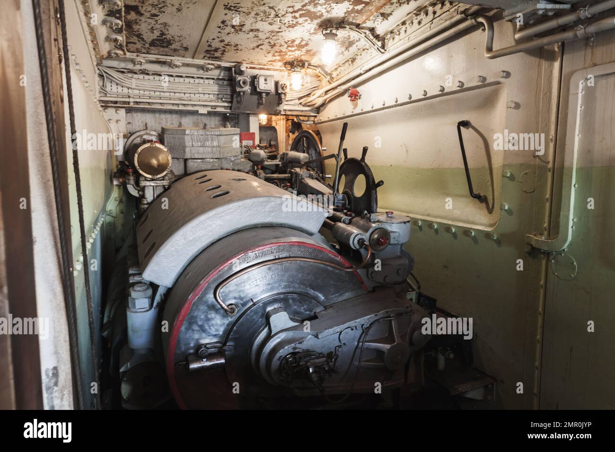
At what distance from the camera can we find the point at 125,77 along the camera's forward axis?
4855 millimetres

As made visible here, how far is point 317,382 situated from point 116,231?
3.68 meters

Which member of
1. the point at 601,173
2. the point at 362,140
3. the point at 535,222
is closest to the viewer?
the point at 601,173

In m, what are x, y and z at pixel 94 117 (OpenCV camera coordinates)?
(-1.82, -0.93, 3.25)

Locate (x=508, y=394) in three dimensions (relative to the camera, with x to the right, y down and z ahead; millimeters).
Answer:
(1518, 1272, 2873)

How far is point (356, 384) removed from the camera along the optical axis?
234cm

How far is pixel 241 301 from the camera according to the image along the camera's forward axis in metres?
2.19

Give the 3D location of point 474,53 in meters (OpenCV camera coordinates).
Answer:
(1.33, -1.38, 3.03)

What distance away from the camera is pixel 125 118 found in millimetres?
5152

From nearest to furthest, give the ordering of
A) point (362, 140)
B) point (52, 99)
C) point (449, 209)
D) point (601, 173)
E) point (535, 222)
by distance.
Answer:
point (52, 99), point (601, 173), point (535, 222), point (449, 209), point (362, 140)

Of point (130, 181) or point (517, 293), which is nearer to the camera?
point (517, 293)

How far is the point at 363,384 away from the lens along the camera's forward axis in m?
2.36

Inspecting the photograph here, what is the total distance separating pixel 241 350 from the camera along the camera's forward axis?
2.23m

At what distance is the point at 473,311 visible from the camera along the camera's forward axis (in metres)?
3.26

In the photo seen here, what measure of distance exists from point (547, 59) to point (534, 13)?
1.17 ft

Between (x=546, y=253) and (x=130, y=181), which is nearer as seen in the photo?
(x=546, y=253)

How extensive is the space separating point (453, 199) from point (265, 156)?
244 centimetres

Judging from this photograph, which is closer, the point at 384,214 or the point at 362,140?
the point at 384,214

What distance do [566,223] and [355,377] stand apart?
159cm

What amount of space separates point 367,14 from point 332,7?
0.40m

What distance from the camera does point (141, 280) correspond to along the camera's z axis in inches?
97.0

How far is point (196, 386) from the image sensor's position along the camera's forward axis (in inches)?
86.8

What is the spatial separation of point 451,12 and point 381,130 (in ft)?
5.14
